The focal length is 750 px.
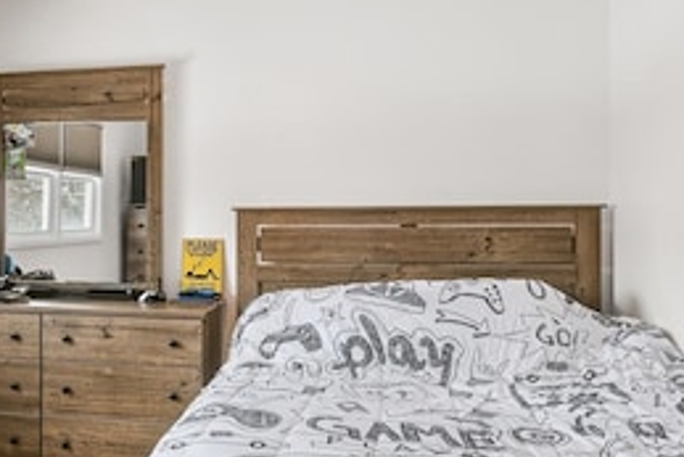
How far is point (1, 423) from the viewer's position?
3.31m

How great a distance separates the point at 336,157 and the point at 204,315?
1.00 metres

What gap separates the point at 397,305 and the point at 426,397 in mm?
586

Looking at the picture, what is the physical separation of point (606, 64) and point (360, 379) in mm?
1894

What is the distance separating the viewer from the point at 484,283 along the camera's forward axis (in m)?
3.24

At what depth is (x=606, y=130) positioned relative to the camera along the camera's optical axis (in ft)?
12.1

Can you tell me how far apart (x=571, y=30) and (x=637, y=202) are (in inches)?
34.3

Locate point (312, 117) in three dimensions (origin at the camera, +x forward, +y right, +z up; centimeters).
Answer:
(371, -16, 54)

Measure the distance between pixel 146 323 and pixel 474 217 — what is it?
1.57 metres

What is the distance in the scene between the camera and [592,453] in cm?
201

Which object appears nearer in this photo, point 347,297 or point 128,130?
point 347,297

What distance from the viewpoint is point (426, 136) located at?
145 inches

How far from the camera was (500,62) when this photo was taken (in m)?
3.68

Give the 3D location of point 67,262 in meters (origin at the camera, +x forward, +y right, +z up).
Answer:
(3.74, -1.44, -0.18)

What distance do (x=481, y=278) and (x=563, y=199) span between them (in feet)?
1.81

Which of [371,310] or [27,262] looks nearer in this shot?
[371,310]

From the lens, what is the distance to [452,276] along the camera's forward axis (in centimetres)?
361

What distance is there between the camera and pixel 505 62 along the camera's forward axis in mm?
3686

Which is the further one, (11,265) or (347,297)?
(11,265)

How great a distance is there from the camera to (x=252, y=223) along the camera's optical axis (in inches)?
145

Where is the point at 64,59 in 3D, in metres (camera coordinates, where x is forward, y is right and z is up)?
(3.74, -1.47, 0.90)
